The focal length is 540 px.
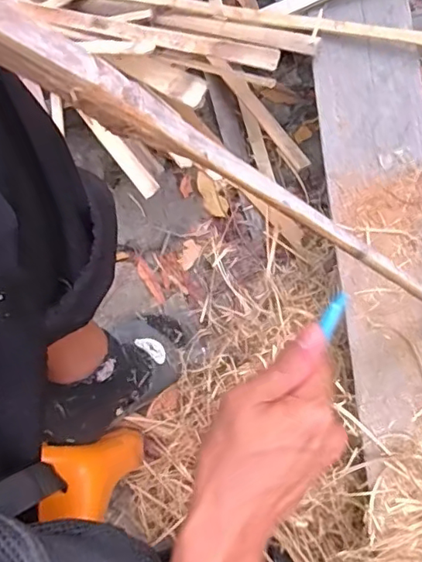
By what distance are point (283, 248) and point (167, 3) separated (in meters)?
0.337

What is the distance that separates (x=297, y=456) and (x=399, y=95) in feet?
1.344

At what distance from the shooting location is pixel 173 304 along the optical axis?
736mm

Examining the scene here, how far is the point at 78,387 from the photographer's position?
528 mm

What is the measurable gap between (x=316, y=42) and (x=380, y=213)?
0.650ft

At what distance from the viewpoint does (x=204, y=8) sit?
0.641m

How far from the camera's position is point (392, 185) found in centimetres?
53.0

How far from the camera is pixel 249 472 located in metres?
0.288

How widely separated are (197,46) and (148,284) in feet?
1.033

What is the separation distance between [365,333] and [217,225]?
0.307 m

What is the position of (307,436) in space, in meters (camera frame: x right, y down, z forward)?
(0.054, 0.083, 0.291)

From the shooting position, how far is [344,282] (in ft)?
1.725

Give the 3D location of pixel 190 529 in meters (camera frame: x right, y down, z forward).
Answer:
(-0.009, 0.130, 0.291)

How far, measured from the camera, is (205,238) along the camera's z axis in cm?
75.1

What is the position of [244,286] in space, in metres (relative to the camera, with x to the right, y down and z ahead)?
(0.048, 0.005, 0.718)

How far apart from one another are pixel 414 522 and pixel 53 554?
0.317m

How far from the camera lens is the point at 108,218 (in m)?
0.437

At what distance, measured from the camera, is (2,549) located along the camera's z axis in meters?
0.295
